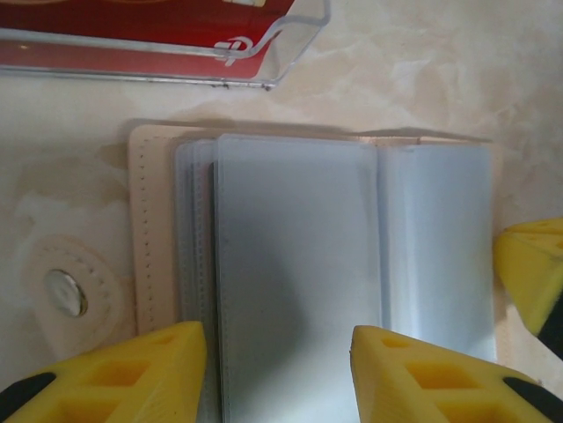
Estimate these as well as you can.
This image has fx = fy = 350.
(1) Say which is nearer to the lens: the spot at pixel (205,26) or the spot at pixel (351,31).
Solution: The spot at pixel (205,26).
(2) Say which is nearer to the lens: the card holder at (145,219) or the spot at pixel (376,174).
Solution: The card holder at (145,219).
(3) Say which is nearer to the lens: the spot at pixel (444,263) or the spot at pixel (288,102).
Solution: The spot at pixel (288,102).
(4) Say which is nearer to the lens: the spot at pixel (522,112) or the spot at pixel (267,248).
Solution: The spot at pixel (267,248).
(5) Could you work out the distance between the spot at pixel (205,26) and the spot at pixel (288,102)?
Solution: 3.8 cm.
